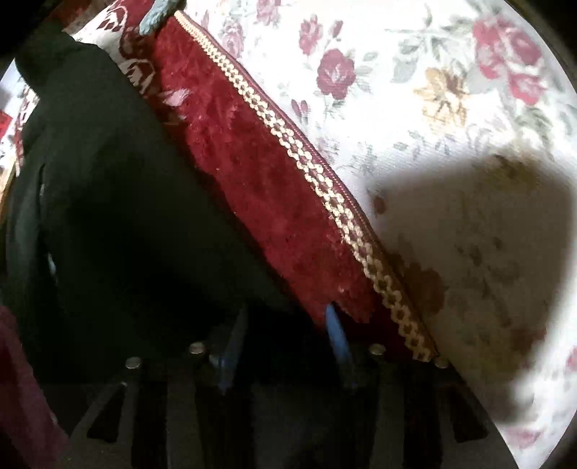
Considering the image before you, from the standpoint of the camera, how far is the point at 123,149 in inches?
5.89

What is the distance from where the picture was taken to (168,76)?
16.0cm

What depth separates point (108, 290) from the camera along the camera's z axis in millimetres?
120

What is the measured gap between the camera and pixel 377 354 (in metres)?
0.077

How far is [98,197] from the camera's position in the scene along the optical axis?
132 millimetres

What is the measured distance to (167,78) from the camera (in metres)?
0.161
